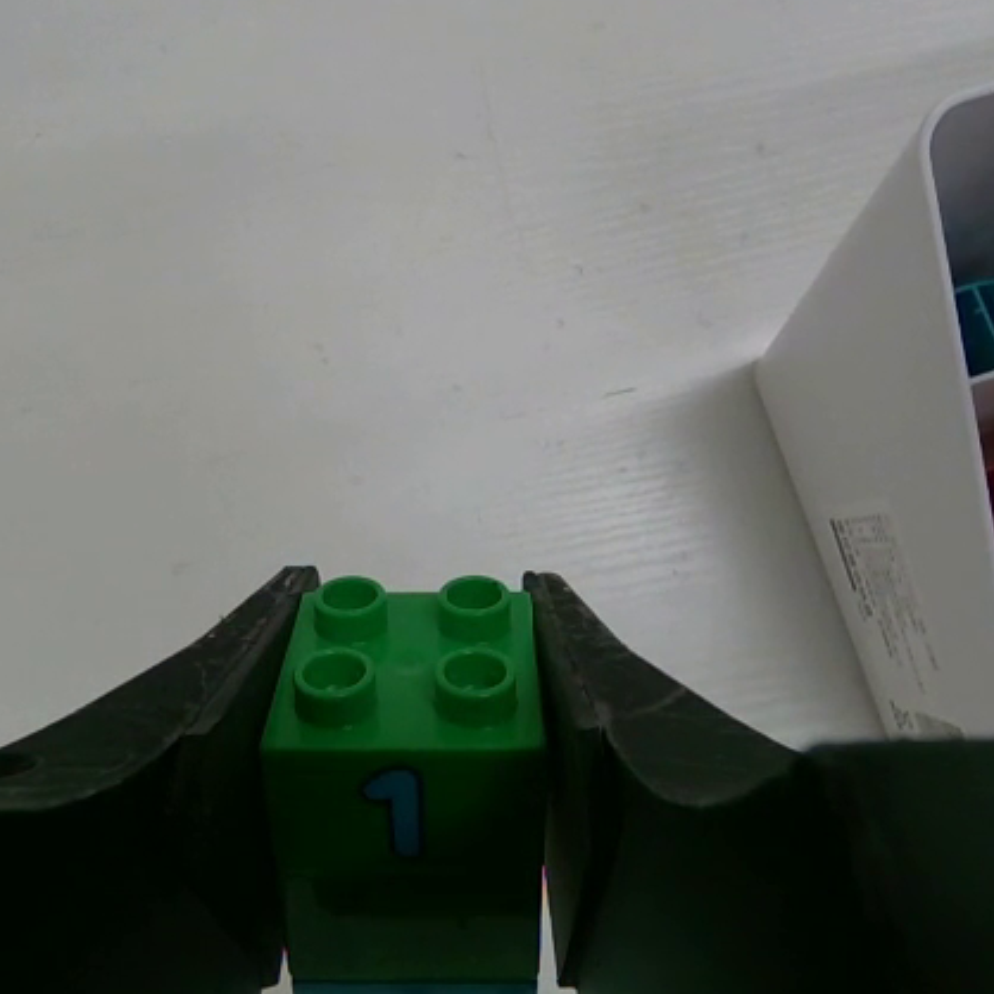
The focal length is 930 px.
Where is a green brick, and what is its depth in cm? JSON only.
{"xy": [403, 743], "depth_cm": 10.0}
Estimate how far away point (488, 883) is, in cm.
10.7
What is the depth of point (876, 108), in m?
0.312
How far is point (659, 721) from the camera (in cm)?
8.4
